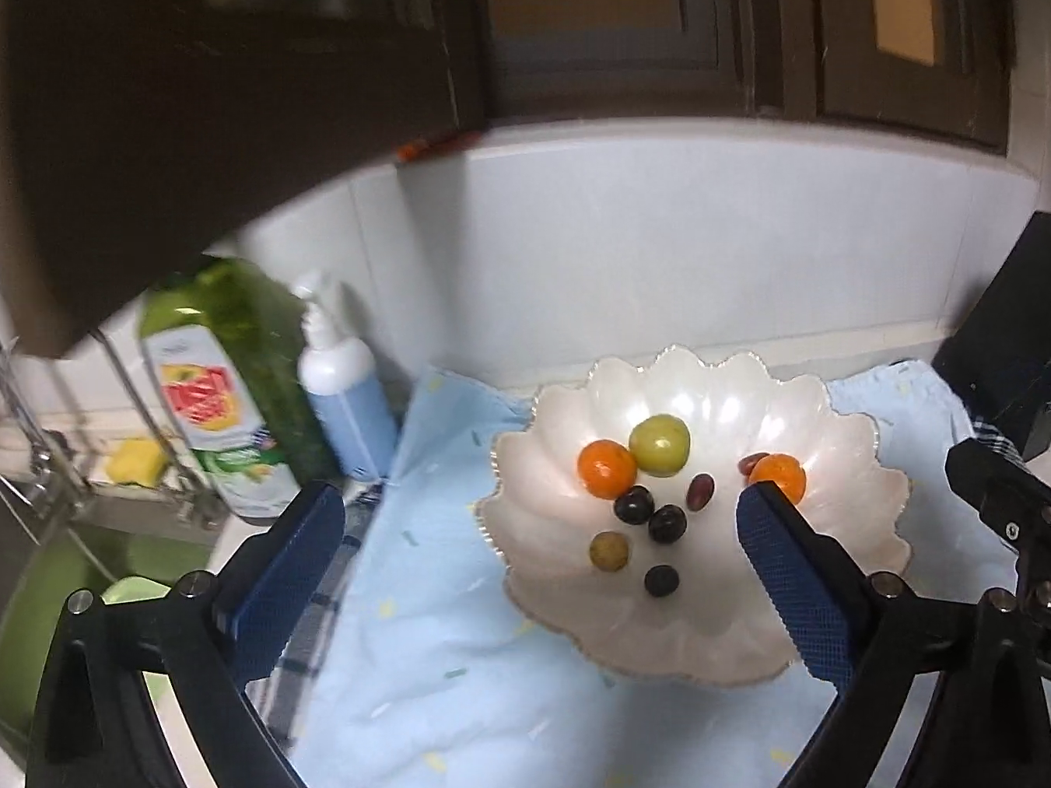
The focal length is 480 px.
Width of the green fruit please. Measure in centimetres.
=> 4.7 cm
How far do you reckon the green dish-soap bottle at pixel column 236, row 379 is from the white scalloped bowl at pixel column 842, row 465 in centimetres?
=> 43.2 cm
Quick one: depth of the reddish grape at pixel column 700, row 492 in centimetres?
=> 32.6 cm
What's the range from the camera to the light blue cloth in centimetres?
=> 24.0 cm
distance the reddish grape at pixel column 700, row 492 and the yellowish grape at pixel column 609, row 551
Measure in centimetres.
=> 8.7 cm
